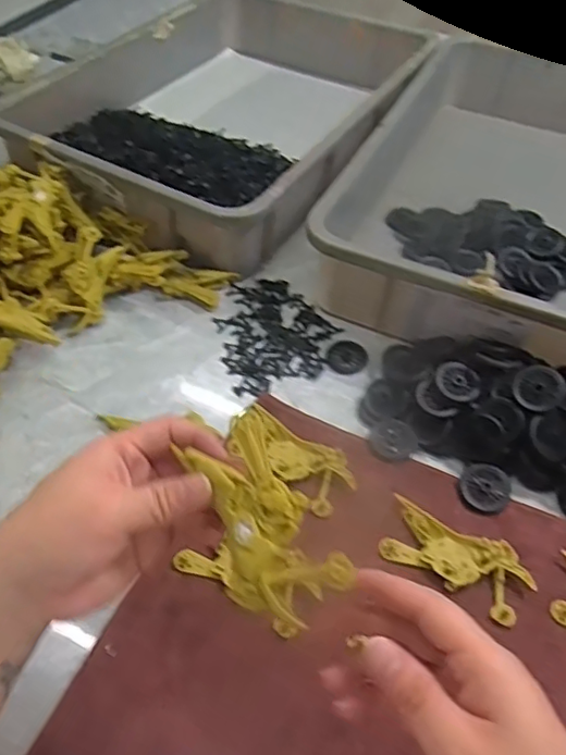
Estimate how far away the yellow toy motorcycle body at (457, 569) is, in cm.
45.4
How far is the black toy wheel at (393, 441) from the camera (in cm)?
52.2
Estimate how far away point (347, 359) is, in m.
0.59
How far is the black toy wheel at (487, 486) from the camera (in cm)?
48.9
